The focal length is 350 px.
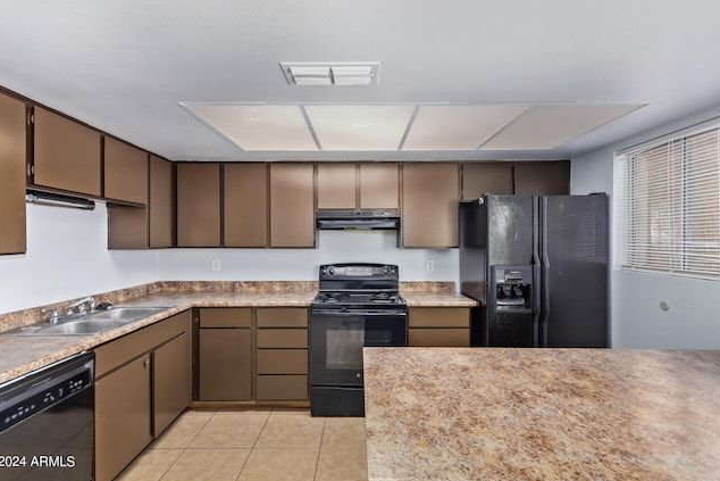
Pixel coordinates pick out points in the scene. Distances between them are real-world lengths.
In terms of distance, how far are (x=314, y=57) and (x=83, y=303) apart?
237 cm

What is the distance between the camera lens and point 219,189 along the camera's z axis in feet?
10.9

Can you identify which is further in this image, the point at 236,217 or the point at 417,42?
the point at 236,217

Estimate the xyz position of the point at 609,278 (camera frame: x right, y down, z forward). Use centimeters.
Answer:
(198, 30, 281)

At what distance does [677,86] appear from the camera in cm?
177

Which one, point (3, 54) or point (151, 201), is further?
point (151, 201)

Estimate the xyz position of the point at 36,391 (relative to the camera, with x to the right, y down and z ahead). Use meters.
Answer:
(-1.39, 0.65, 1.51)

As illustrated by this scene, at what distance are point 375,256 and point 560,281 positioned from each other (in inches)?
64.3

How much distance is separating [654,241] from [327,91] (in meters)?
2.48

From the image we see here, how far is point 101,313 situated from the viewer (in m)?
2.57

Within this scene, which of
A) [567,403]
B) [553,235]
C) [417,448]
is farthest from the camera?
[553,235]

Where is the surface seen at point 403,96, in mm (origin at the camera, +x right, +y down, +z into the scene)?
(227, -749, 1835)

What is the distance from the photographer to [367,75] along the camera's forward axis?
1.59 metres

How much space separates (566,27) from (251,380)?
3.07 metres

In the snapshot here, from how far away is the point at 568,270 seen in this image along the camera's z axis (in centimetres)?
277

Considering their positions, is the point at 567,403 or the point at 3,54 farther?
the point at 3,54

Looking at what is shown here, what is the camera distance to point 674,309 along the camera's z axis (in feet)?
7.50

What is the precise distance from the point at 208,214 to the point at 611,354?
10.5 ft

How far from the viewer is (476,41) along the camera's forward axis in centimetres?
136

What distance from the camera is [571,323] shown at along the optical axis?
2785 mm

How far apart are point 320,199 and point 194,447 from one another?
2160 millimetres

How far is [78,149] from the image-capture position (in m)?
2.16

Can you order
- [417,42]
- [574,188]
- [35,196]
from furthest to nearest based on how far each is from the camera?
[574,188]
[35,196]
[417,42]
